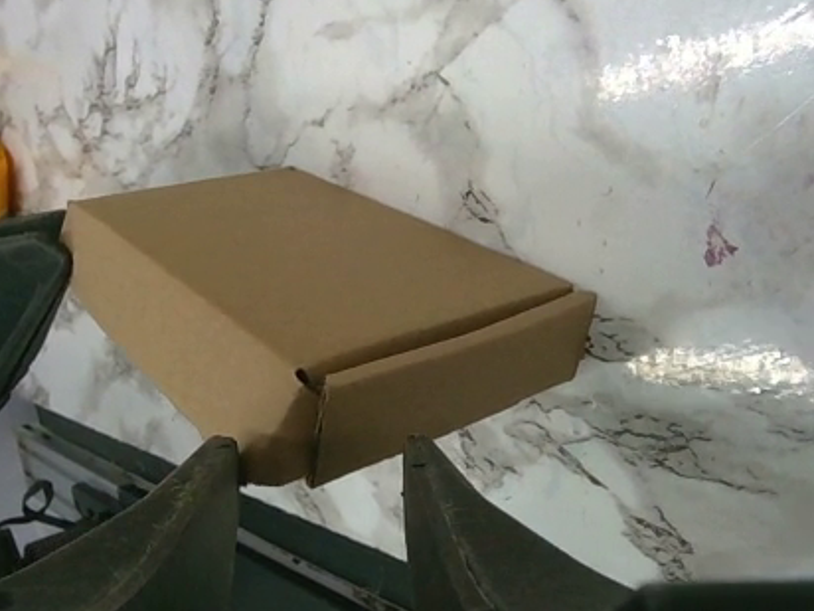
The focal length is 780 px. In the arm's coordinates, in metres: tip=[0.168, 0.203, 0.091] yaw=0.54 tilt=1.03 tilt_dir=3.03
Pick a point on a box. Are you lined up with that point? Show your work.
Box: pixel (315, 325)
Going straight down, the gripper lands at: (349, 443)
Error right in the picture ≈ -0.015 m
Error up in the picture ≈ 0.020 m
Picture right, in the arm's axes = (cos(yaw), sin(yaw)) = (cos(0.54), sin(0.54)) = (0.858, 0.514)
Picture up, in the arm's axes = (-sin(yaw), cos(yaw)) = (-0.514, 0.858)
Move = error right × picture right + error up × picture up = -0.015 × (0.858, 0.514) + 0.020 × (-0.514, 0.858) = (-0.023, 0.009) m
Goal = tip + move = (0.168, 0.203) + (-0.023, 0.009) = (0.145, 0.212) m
Length of the move = √((-0.023)² + 0.009²) = 0.025 m
Lined up (within 0.02 m)? 0.025 ≥ 0.02, so no
